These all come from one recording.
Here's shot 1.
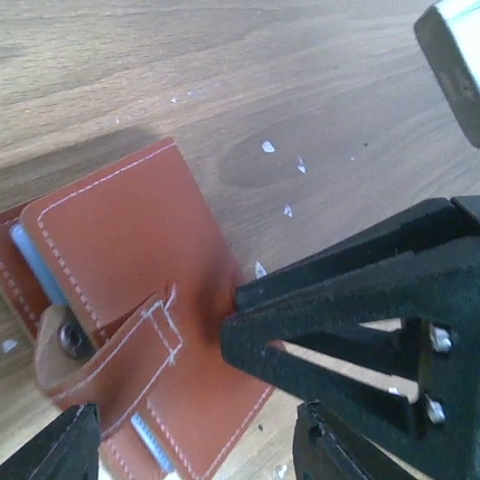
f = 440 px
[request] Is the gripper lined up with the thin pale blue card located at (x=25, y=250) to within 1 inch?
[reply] no
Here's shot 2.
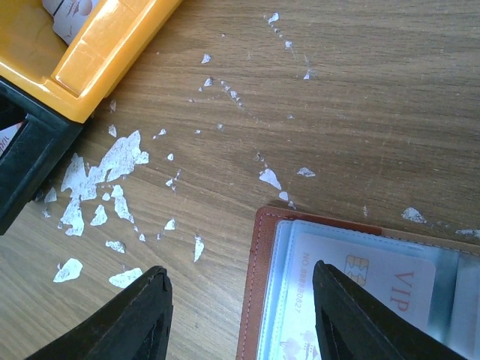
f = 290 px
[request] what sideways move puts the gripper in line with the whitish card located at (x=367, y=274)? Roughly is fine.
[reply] 2 inches to the right
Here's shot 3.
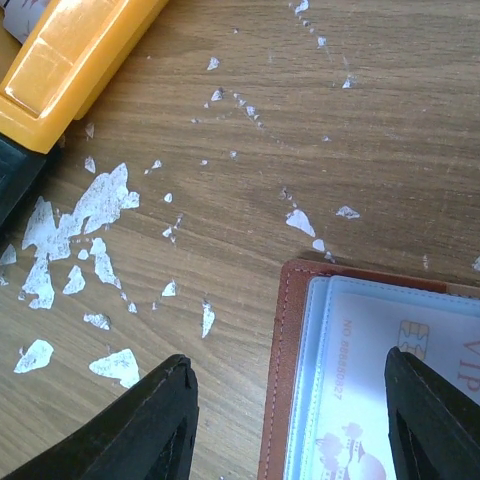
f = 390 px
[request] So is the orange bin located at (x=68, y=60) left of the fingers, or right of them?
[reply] left
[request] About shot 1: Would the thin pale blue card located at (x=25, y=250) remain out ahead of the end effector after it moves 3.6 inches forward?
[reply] no
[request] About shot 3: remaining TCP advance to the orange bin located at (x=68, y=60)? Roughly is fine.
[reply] 4 inches
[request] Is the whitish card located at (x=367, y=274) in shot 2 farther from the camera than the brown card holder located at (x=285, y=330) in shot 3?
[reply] no
